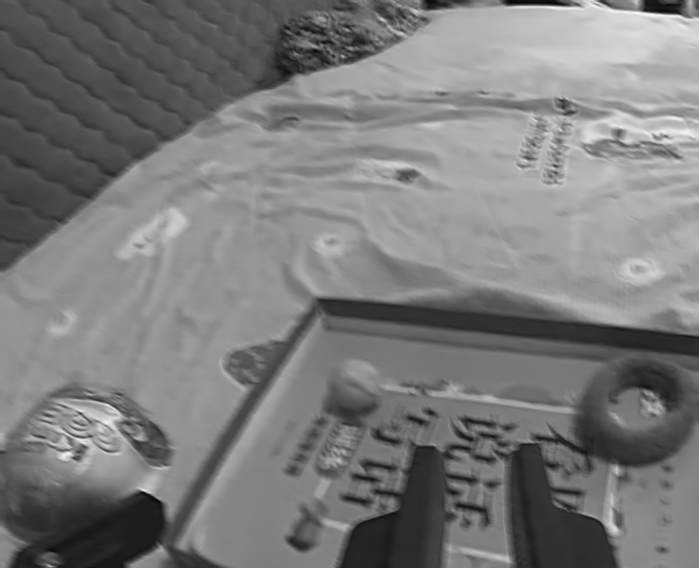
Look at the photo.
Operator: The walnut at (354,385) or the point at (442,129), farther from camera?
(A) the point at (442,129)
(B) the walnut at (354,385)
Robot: A
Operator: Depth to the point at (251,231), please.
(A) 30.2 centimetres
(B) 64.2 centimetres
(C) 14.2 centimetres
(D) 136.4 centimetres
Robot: B
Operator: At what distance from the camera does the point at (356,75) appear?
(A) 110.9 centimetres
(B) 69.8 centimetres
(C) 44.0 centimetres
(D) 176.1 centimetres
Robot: A
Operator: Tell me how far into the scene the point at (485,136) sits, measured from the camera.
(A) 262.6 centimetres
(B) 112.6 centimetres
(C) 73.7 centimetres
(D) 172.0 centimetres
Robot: C
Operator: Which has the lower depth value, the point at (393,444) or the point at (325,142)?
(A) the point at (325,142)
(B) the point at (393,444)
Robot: B
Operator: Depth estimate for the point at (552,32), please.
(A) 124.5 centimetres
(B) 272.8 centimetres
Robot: A
